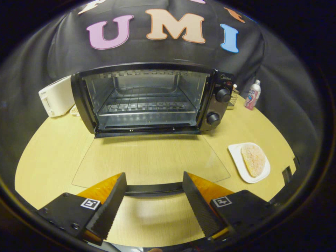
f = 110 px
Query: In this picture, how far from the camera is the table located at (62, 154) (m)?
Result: 0.203
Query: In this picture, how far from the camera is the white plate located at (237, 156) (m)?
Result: 0.252
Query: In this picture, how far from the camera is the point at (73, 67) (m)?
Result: 0.456
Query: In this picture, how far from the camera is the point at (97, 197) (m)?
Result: 0.067
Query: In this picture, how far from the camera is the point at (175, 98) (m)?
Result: 0.376
